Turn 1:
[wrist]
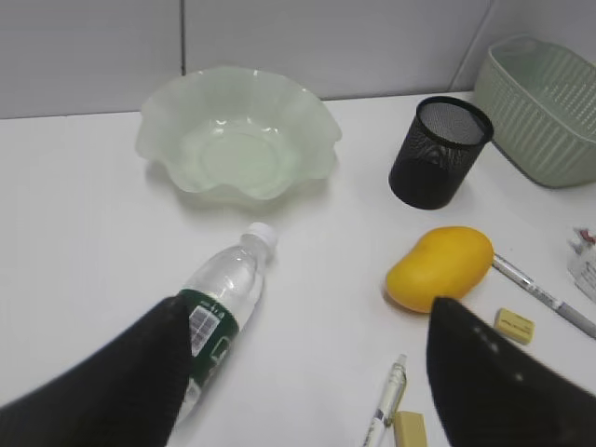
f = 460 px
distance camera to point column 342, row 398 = 369 mm
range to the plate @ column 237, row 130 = 556 mm
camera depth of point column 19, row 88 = 500 mm
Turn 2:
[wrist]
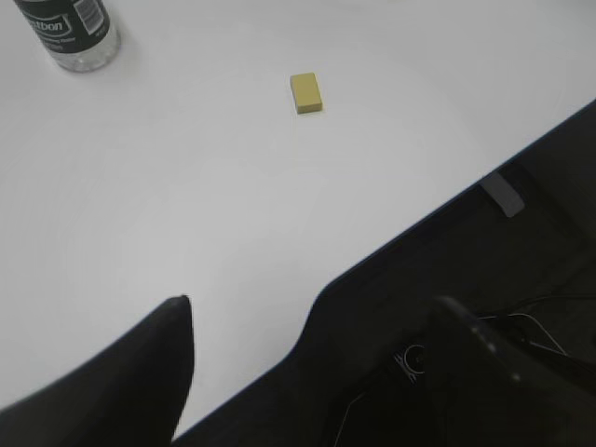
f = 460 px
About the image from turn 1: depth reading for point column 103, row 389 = 76 mm
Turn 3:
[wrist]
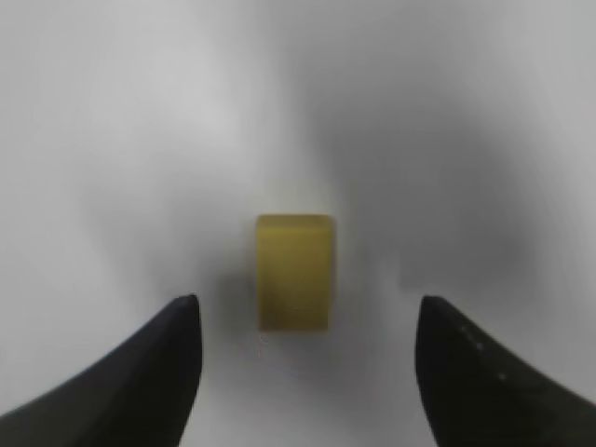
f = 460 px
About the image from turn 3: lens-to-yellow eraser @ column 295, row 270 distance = 129 mm
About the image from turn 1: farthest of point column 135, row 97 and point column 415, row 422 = Point column 135, row 97
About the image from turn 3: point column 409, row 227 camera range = 138 mm
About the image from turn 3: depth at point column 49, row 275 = 142 mm
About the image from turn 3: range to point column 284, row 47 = 123 mm
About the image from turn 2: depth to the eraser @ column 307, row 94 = 376 mm
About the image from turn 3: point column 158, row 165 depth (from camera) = 132 mm
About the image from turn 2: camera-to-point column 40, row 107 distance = 380 mm
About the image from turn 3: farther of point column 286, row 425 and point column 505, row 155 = Point column 286, row 425
